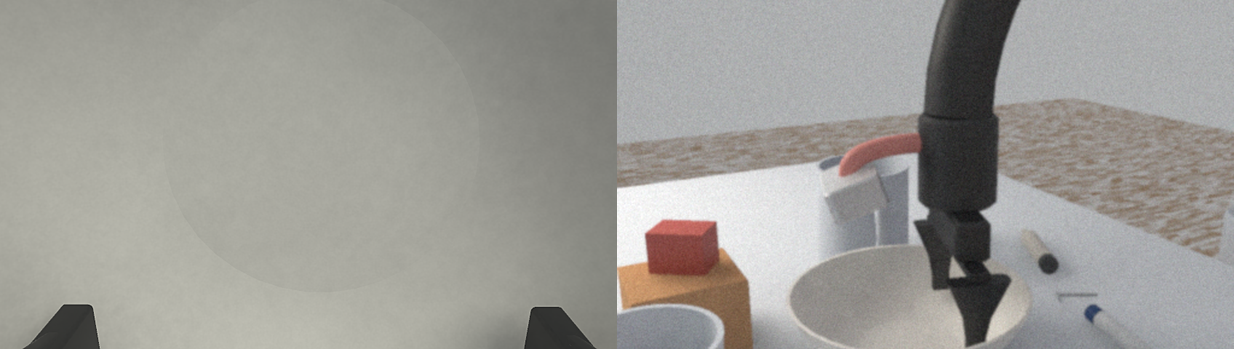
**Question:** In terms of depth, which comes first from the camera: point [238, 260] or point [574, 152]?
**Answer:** point [574, 152]

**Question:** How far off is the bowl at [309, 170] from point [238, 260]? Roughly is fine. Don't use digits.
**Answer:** three centimetres

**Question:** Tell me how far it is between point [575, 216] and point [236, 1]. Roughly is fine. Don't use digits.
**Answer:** nine centimetres

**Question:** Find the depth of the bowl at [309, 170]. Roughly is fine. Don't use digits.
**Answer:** twelve centimetres

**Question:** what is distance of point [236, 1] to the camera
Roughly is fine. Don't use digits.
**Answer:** eleven centimetres

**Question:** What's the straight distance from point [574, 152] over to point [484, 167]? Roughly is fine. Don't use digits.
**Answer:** two centimetres

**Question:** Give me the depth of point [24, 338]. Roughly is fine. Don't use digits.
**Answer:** eleven centimetres

